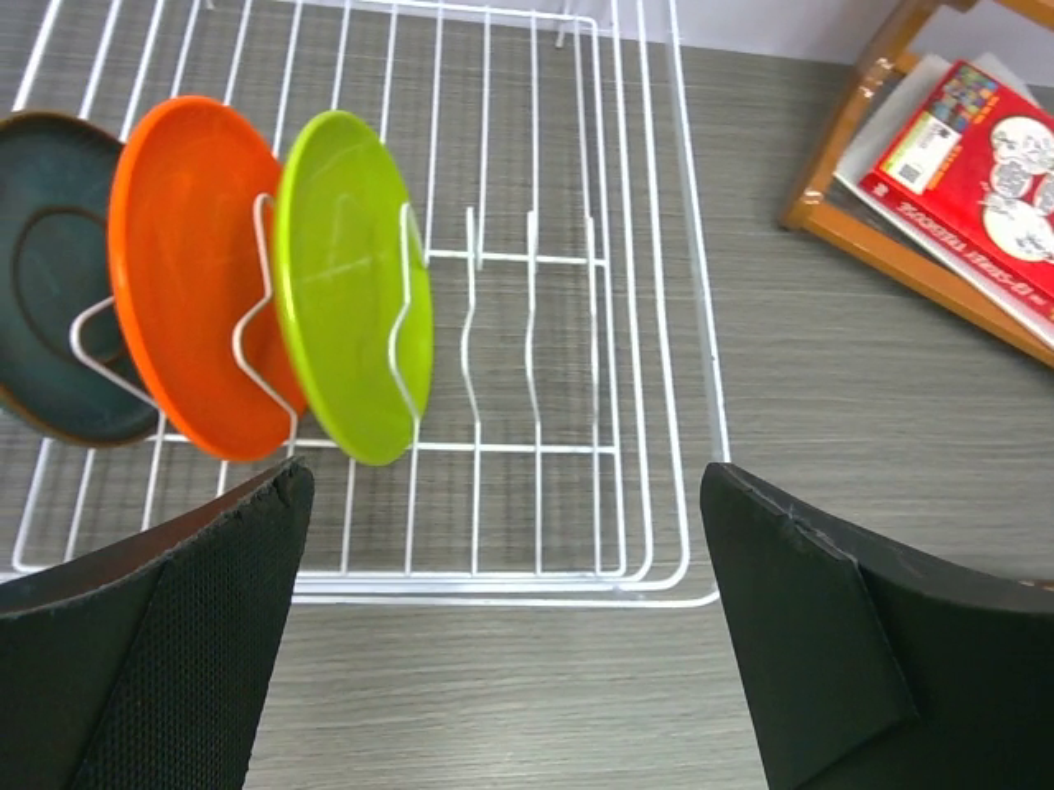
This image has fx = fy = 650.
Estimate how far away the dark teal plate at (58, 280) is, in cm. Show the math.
True span ≈ 13.6 cm
Edges: (79, 120), (79, 445)
Span in pixels = 445 - 120 = 325 px
Depth = focal length · true span / span in pixels = 650 · 13.6 / 325 = 27.2 cm
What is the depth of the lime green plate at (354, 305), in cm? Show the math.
True span ≈ 14.2 cm
Edges: (311, 118), (391, 463)
Span in pixels = √((391 - 311)² + (463 - 118)²) = 354 px
Depth = focal length · true span / span in pixels = 650 · 14.2 / 354 = 26.1 cm
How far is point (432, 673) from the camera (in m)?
0.304
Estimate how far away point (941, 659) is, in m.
0.068
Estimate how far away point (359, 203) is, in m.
0.273
